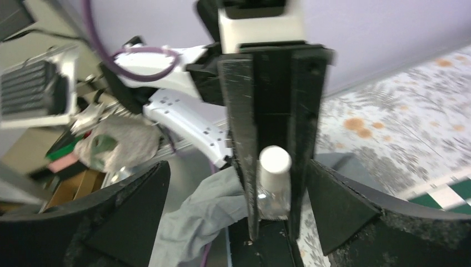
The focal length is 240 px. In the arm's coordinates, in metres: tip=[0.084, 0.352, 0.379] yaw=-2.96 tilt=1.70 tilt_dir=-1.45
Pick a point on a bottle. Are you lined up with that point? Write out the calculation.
Bottle: pixel (273, 197)
Spot straight below the gripper: (247, 182)
Offset right in the picture ~ 0.015 m
Offset up in the picture ~ -0.014 m
Picture right, in the arm's axes = (cos(yaw), sin(yaw)) = (cos(-2.96), sin(-2.96)) = (-0.984, -0.181)
Picture up, in the arm's axes = (-sin(yaw), cos(yaw)) = (0.181, -0.984)
Move = offset right * picture right + offset up * picture up = 0.015 * (-0.984, -0.181) + (-0.014) * (0.181, -0.984) = (-0.017, 0.011) m
Target = tip + move = (0.084, 0.352) + (-0.017, 0.011) = (0.067, 0.363) m
Distance to move = sqrt((-0.017)**2 + 0.011**2) = 0.02025 m
Lined up (within 0.02 m)? 0.02025 >= 0.02, so no
